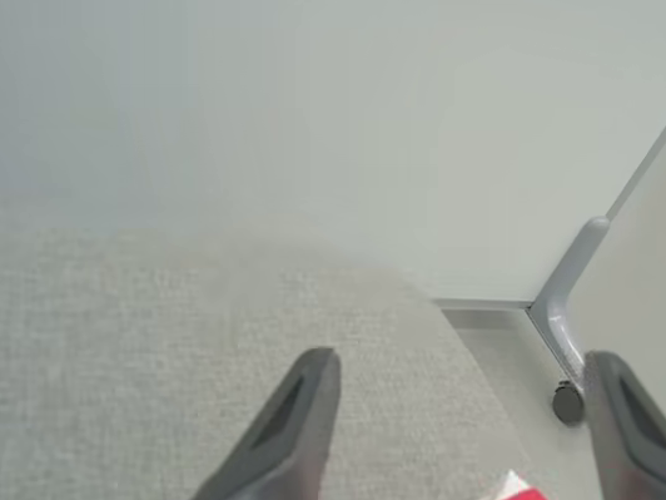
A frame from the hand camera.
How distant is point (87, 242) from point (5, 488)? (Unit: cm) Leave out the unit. 12.1
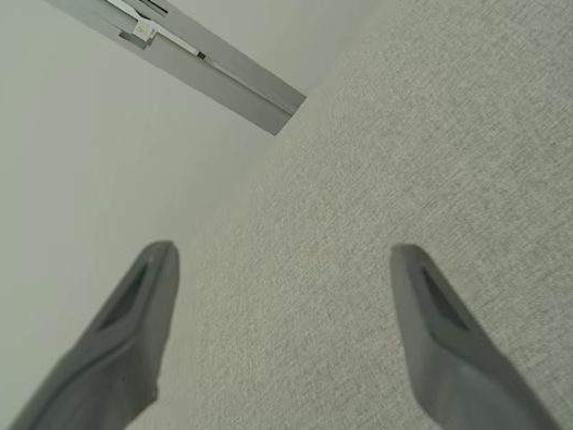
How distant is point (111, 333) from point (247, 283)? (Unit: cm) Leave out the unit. 26.5
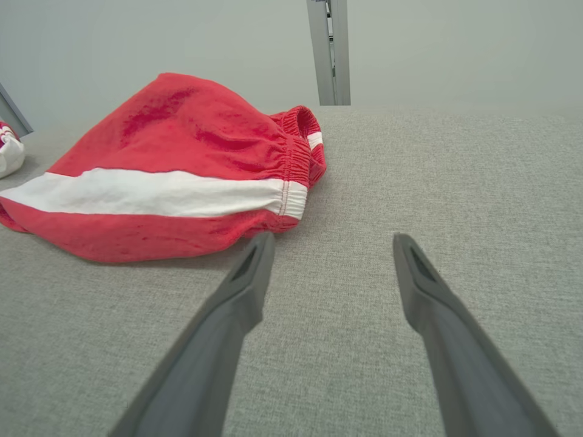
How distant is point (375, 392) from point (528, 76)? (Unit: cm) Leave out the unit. 69.4
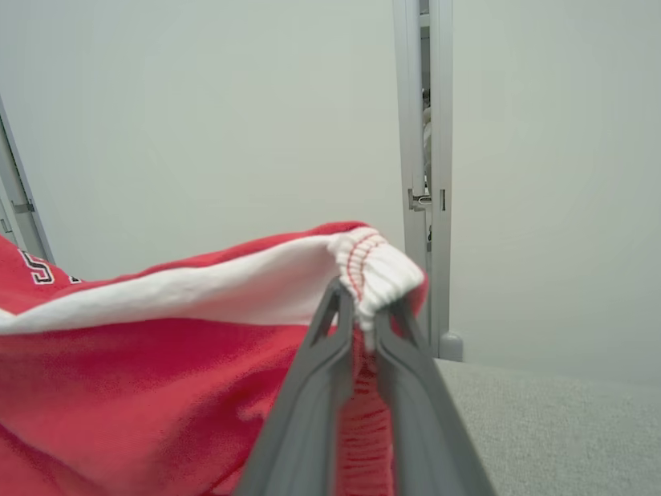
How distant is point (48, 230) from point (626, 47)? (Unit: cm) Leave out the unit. 126.5
